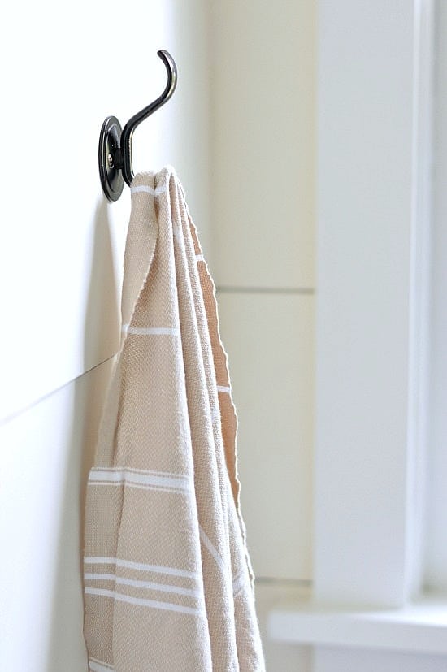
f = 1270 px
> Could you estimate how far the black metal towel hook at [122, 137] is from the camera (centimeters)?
Close to 82.9 cm.
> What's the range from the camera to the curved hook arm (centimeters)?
Its depth is about 82.4 cm.
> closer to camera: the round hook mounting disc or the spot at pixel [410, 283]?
The round hook mounting disc is closer to the camera.
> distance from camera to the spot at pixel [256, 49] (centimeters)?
It's 117.3 cm away.
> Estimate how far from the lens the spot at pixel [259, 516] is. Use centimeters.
That's 124.1 cm.
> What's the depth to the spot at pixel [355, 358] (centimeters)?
117.2 cm from the camera.
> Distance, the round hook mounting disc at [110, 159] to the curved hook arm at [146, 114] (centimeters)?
It's about 3.8 cm.
